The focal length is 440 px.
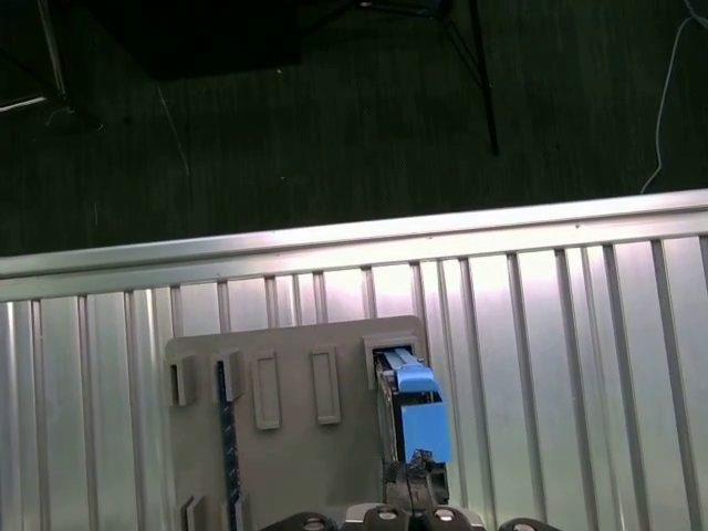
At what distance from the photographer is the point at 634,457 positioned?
347 mm

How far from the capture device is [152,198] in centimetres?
113.2

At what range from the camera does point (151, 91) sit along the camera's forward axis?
1142mm

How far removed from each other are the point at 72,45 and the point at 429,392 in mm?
1382

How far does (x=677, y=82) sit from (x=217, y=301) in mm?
1339

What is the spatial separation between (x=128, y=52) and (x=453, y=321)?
1.138m

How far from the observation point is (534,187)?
3.635 ft

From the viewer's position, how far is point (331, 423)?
330 mm

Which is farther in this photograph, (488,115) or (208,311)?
(488,115)

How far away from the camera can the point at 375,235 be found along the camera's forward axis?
0.351 m

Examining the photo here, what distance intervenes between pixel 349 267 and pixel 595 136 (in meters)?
1.049

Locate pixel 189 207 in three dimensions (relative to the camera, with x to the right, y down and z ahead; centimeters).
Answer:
(-42.4, -16.2, 112.8)

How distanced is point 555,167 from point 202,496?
1.093m

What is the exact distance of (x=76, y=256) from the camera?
0.346 m

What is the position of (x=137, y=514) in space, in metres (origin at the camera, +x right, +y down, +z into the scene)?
(-0.171, 0.194, 0.343)

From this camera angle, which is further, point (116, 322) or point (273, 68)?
point (273, 68)

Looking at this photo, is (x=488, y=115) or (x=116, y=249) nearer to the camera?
(x=116, y=249)

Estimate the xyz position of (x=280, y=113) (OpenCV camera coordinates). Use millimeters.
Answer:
(-191, -408, 1135)

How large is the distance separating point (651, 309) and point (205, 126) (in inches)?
42.73

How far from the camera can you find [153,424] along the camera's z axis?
34.4cm

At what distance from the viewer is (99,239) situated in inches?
44.59
